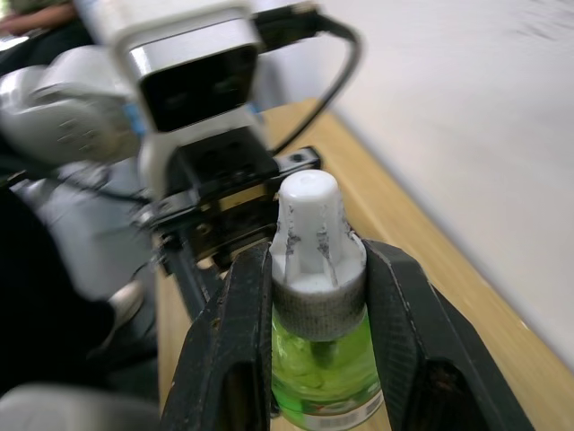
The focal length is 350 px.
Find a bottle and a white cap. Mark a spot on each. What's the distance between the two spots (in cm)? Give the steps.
Bottle: at (326, 386), depth: about 9.8 cm
White cap: at (319, 256), depth: about 8.3 cm
Offset in the image plane: about 3.8 cm
Depth offset = 9.8 - 8.3 = 1.5 cm
Distance = sqrt(offset in the image plane^2 + depth offset^2) = sqrt(3.8^2 + 1.5^2) = 4.1 cm
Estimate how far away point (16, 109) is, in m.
0.190
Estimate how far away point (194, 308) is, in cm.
13.2
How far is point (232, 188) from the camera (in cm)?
13.2
